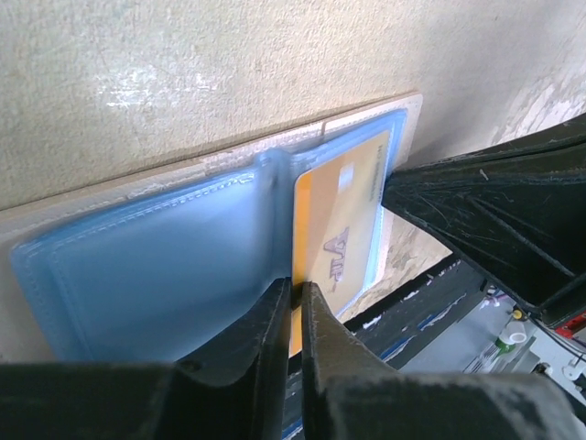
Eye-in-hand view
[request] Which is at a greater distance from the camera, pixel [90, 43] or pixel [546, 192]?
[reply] pixel [546, 192]
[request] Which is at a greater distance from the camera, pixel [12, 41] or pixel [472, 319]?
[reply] pixel [472, 319]
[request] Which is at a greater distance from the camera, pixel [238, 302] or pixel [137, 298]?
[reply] pixel [238, 302]
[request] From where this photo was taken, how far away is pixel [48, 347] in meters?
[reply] about 0.106 metres
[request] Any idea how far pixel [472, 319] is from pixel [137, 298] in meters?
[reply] about 0.499 metres
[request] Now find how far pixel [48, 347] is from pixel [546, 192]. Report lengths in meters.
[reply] about 0.165 metres
